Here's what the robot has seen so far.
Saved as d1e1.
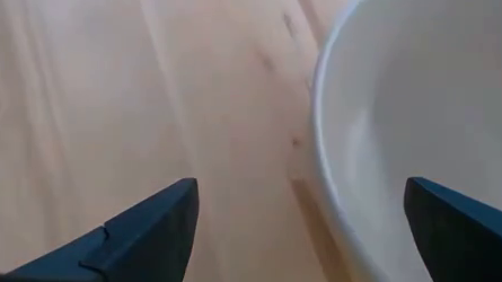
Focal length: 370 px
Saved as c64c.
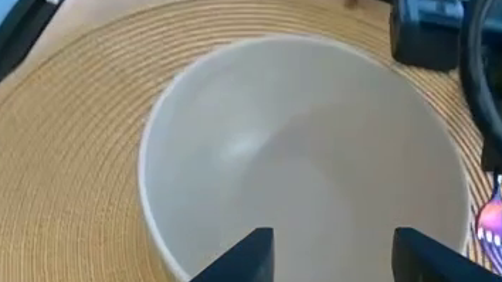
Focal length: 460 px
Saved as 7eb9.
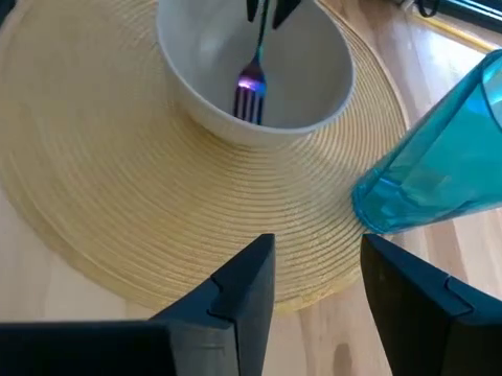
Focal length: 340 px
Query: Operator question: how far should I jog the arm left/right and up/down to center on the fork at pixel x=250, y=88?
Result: left: 4.4 cm / up: 3.5 cm
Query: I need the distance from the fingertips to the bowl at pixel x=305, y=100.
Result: 21.0 cm
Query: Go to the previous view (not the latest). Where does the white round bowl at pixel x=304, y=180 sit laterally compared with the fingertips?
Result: left: 0.6 cm
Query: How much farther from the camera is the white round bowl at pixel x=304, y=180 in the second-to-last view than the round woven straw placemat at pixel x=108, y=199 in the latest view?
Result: 4.1 cm
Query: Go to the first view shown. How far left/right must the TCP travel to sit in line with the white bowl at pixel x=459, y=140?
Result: right: 7.3 cm
